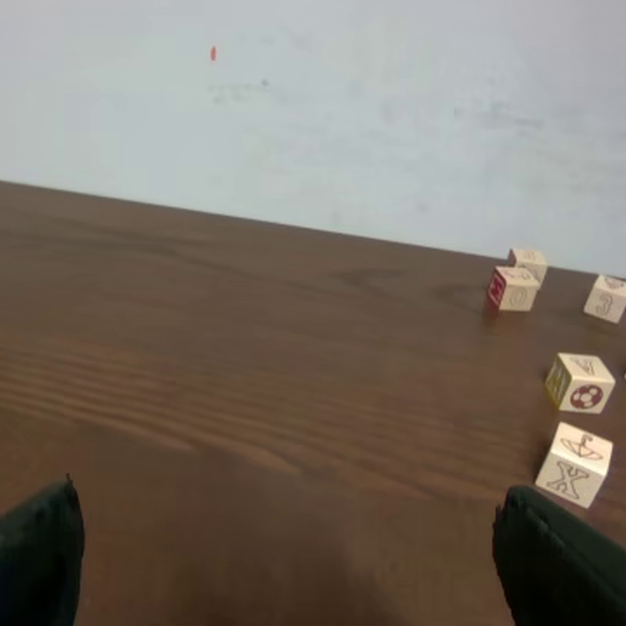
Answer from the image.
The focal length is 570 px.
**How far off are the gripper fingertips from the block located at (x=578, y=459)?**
0.268 m

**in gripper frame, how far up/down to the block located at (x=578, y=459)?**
down 0.134 m

